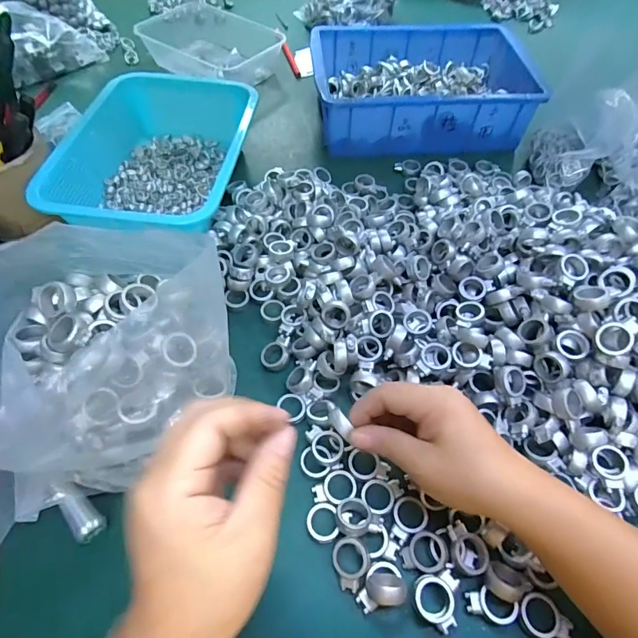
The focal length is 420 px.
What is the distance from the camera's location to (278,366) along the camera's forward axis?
0.385 metres

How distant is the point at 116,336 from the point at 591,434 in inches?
14.24

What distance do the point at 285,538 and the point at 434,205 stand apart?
0.374 metres

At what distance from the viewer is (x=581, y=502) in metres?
0.247

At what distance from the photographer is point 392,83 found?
0.603m

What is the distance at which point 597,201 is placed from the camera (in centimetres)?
53.6

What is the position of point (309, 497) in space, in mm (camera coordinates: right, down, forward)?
(-7, 137, 324)

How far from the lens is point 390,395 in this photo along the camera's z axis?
10.98 inches

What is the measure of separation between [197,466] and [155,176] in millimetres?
442

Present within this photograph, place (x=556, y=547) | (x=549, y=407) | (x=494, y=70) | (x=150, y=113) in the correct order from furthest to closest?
1. (x=494, y=70)
2. (x=150, y=113)
3. (x=549, y=407)
4. (x=556, y=547)

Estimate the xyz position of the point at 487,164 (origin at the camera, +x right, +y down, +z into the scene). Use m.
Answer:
(0.226, -0.207, 0.565)

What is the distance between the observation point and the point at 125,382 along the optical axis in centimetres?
29.0

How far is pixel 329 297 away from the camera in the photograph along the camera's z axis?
397mm

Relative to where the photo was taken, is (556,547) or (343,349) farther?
(343,349)

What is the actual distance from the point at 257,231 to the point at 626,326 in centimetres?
35.8

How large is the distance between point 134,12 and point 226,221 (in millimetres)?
625

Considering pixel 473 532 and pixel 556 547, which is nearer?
pixel 556 547

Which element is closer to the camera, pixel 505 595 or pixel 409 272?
pixel 505 595

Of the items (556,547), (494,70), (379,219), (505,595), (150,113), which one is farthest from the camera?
(494,70)

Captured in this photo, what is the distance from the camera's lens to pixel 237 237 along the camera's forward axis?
0.453 m

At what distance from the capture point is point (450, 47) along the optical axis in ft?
2.110

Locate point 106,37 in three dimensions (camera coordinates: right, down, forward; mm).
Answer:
(-359, -476, 714)

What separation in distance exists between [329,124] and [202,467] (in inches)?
18.96
